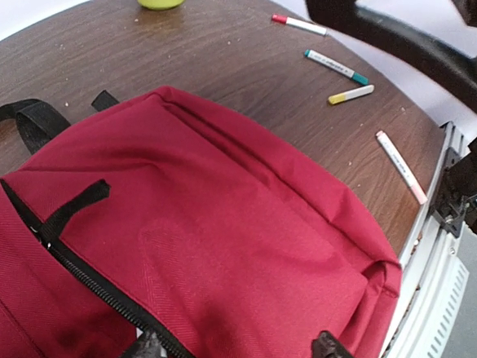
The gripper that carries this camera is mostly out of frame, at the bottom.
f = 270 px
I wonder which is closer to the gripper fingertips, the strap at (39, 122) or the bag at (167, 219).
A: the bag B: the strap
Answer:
A
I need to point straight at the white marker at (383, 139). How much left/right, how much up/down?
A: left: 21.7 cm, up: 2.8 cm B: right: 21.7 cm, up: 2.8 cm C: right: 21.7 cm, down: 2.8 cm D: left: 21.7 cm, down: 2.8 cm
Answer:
B
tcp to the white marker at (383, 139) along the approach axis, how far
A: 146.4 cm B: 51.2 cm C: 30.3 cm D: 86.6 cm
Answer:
C
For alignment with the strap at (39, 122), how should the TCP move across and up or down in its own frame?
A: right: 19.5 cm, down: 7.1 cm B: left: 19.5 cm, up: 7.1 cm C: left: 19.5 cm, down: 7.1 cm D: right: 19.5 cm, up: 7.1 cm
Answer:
B
